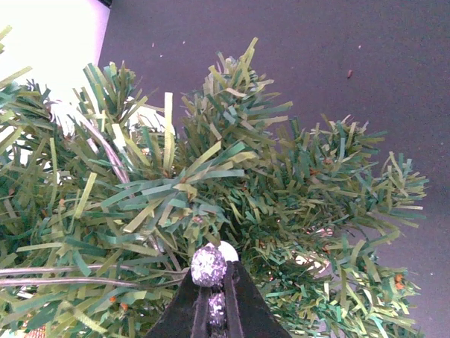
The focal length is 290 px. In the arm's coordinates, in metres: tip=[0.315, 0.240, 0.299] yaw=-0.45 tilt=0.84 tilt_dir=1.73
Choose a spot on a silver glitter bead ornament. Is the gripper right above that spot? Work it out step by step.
Silver glitter bead ornament: pixel (211, 265)
Going straight down, the gripper lands at: (294, 260)
Error right in the image: about 0.013 m, ignoring height (the point only appears left of the landing spot because of the viewpoint)
Error up in the image: about 0.006 m
Image right, in the arm's axes = (cos(yaw), sin(yaw)) = (cos(-0.45), sin(-0.45)) = (0.900, -0.435)
Image up, in the arm's axes = (-sin(yaw), cos(yaw)) = (0.435, 0.900)
Move = error right * image right + error up * image up = 0.013 * (0.900, -0.435) + 0.006 * (0.435, 0.900) = (0.014, 0.000) m
New position = tip + move = (0.315, 0.240) + (0.014, 0.000) = (0.329, 0.240) m
Length of the move = sqrt(0.014^2 + 0.000^2) = 0.014 m
Lined up (within 0.02 m)? 0.014 < 0.02, so yes
